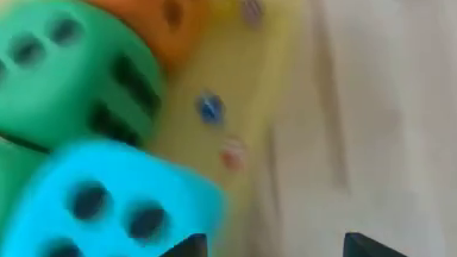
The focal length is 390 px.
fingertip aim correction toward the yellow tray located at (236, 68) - Left by 0.016 meters and up by 0.037 meters.
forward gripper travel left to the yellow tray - 0.179 meters.
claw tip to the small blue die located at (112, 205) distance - 0.078 meters.
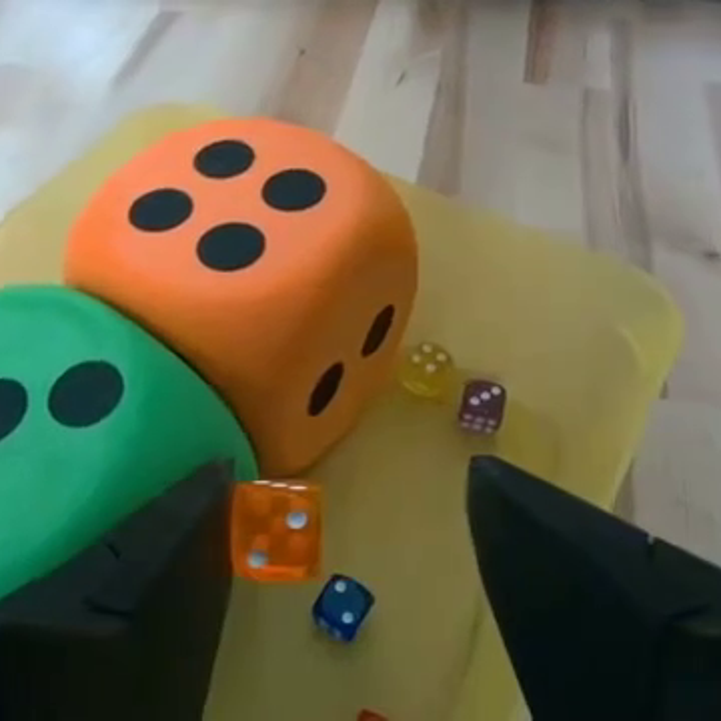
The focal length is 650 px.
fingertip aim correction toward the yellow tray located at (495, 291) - Right by 0.055 meters and up by 0.005 meters.
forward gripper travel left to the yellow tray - 0.114 meters.
